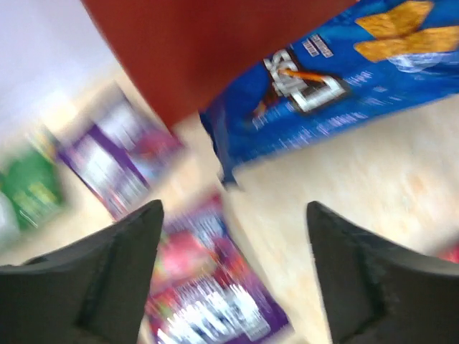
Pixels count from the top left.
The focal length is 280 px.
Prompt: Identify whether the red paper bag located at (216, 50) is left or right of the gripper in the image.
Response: Left.

